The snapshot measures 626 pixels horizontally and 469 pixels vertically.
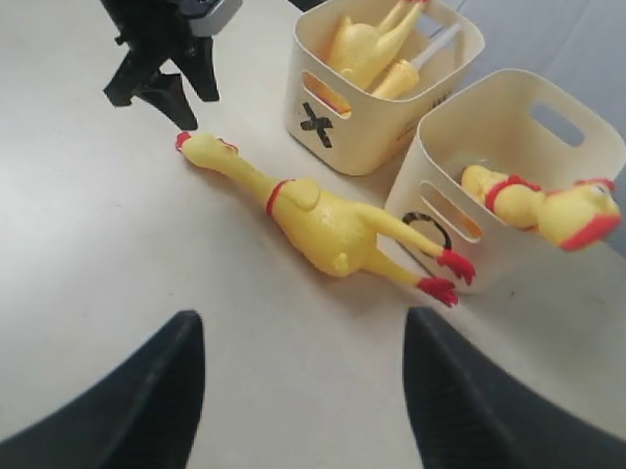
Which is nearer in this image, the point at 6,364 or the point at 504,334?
the point at 6,364

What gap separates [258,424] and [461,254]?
267 mm

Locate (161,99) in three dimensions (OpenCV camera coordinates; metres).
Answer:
(-0.127, -0.113, 0.423)

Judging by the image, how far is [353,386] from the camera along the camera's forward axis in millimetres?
516

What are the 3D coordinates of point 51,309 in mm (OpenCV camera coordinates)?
(-248, 70, 488)

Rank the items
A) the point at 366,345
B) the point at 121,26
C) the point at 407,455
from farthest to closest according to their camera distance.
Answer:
the point at 366,345 > the point at 407,455 > the point at 121,26

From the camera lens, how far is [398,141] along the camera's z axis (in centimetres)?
64.6

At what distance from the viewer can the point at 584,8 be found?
2.261ft

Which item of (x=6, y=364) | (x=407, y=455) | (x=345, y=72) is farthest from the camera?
(x=345, y=72)

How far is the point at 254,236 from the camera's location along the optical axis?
0.585 m

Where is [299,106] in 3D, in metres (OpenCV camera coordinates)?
(-0.018, -0.161, 0.631)

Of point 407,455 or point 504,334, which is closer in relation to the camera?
point 407,455

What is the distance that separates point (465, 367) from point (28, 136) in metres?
0.634

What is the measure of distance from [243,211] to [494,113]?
36.1 cm

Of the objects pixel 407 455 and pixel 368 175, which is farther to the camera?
pixel 368 175

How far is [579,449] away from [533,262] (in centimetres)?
65.0

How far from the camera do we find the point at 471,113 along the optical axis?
0.655m

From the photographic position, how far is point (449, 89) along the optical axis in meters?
0.642

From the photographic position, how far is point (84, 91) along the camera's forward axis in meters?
0.652

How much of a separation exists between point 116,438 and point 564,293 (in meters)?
0.674

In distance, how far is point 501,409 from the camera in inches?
3.06

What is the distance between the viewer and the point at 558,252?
0.688 meters

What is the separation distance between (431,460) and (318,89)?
552 mm
